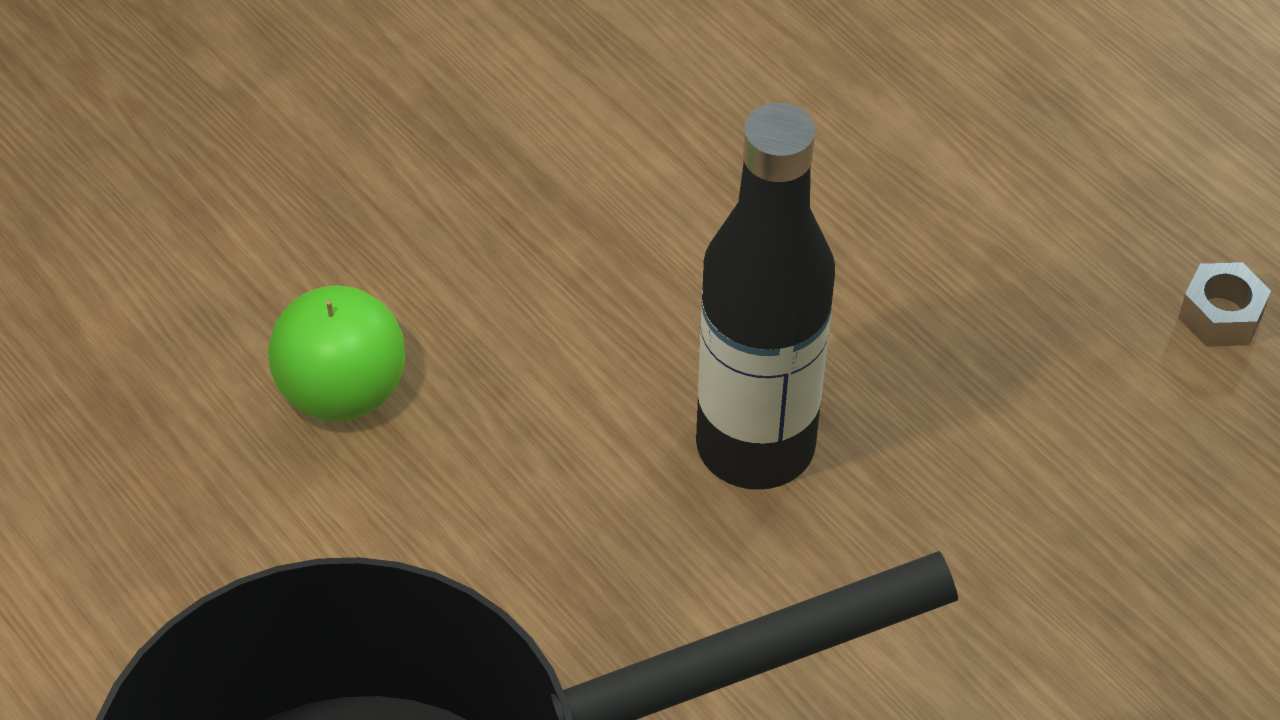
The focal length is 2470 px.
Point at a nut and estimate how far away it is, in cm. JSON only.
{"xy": [1231, 289], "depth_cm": 128.1}
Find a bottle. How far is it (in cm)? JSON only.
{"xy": [765, 313], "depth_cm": 110.4}
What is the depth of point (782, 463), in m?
1.20
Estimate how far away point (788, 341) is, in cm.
112.1
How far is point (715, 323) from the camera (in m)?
1.13
